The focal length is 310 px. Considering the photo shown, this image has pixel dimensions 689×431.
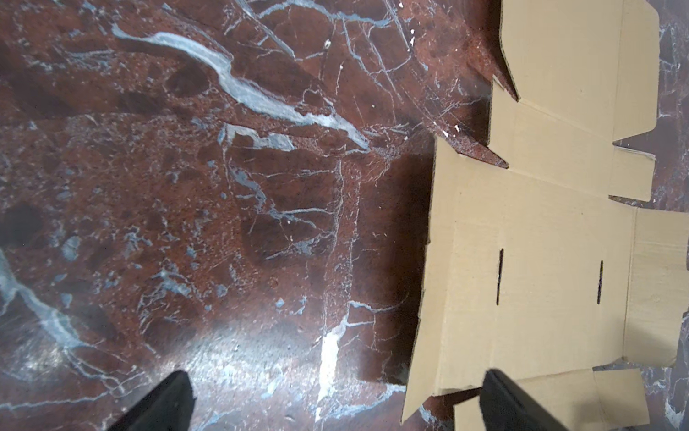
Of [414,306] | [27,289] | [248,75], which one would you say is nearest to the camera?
[27,289]

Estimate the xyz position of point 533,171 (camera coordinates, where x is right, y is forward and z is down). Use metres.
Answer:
(0.146, 0.243, -0.032)

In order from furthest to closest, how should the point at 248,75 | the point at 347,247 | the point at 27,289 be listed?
1. the point at 347,247
2. the point at 248,75
3. the point at 27,289

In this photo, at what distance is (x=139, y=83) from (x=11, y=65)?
40mm

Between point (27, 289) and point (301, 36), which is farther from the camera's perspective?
point (301, 36)

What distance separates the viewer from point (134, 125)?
4.98 inches

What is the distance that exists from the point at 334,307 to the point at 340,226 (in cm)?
4.2

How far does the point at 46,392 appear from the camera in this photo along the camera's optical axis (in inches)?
4.59

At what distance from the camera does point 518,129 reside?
0.234m

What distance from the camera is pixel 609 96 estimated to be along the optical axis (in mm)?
290

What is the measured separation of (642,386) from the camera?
0.323 m

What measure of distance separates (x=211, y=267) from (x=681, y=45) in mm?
556

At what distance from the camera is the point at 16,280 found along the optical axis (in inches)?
4.38

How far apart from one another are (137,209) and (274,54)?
0.093 meters

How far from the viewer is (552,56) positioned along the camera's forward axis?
0.251m

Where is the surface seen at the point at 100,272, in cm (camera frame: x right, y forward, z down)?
(-10.0, 12.3, 2.2)

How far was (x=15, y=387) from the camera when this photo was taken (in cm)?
11.2

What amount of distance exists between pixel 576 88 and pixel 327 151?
9.41 inches

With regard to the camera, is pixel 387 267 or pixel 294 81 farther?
pixel 387 267

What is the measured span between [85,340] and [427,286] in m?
0.165

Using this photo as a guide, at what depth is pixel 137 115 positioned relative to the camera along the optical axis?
0.416ft

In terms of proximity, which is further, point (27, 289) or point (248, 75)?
point (248, 75)

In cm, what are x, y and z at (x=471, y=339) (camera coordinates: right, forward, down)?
(8.7, 21.6, 8.0)
